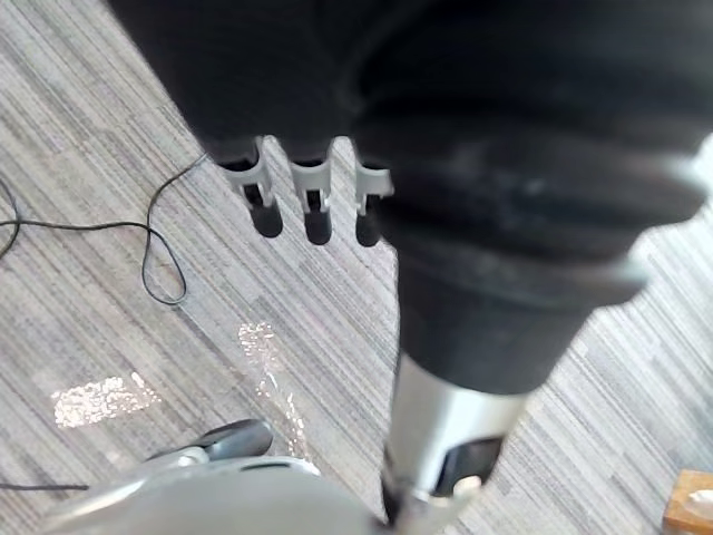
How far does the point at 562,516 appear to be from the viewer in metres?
0.714

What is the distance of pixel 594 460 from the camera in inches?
30.55

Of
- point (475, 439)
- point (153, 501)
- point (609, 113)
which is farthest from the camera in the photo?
point (153, 501)

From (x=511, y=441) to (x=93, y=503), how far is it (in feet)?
2.370

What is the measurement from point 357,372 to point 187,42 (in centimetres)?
62.6

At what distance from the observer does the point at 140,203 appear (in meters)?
0.582

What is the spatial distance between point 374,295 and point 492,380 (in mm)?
620

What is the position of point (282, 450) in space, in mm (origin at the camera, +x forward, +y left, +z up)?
(583, 142, -299)

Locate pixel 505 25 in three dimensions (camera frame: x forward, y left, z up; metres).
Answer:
(0.044, -0.019, 0.033)

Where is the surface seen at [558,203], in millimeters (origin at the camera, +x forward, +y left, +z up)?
(47, -27, 10)

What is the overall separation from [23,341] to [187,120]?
0.678 metres

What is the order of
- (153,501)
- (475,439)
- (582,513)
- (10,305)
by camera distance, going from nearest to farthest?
(475,439) < (153,501) < (10,305) < (582,513)

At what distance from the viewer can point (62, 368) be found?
1.750 feet

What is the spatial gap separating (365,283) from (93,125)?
0.552 m

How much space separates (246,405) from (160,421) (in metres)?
0.134

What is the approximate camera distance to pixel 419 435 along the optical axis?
0.067 m

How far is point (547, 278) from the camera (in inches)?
2.02

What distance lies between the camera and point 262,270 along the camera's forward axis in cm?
62.0

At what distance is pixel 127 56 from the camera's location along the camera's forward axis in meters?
0.611

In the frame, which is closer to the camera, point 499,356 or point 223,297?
point 499,356

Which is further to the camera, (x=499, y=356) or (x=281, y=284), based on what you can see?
(x=281, y=284)

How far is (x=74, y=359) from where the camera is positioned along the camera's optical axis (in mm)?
537

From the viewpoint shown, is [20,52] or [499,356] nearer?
[499,356]
